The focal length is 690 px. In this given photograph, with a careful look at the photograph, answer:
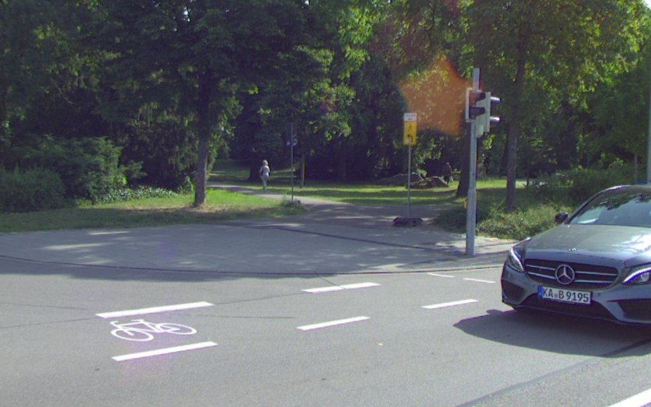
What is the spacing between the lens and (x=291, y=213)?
21.9 metres

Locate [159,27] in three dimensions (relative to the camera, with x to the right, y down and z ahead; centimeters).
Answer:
(-459, -465, 1850)

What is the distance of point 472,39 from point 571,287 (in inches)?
513

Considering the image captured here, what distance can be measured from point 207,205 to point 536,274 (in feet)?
52.4

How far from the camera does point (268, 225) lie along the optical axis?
1731 cm

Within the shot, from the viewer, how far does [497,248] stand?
14.4 meters

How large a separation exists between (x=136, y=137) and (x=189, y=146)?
13.0 feet

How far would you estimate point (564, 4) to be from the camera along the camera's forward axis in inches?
732

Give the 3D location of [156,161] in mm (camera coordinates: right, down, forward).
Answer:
(-6674, -1587, 26636)

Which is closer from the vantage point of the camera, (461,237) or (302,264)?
(302,264)

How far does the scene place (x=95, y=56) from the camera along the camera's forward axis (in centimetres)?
2262

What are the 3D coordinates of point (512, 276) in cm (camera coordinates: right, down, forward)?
(195, 74, 771)

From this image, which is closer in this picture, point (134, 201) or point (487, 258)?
point (487, 258)

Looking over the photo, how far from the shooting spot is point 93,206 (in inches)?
805

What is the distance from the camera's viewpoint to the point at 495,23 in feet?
63.3

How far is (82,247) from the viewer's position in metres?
12.5

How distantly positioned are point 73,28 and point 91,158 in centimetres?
464

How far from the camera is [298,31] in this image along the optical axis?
69.0ft

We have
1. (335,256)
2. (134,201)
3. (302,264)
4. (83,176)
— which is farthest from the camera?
(134,201)

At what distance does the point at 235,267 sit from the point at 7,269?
11.4 feet

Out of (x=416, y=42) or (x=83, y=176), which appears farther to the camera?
(x=416, y=42)

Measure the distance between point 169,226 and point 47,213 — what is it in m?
4.03

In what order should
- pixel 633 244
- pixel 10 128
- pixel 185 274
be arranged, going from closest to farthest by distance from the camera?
pixel 633 244, pixel 185 274, pixel 10 128
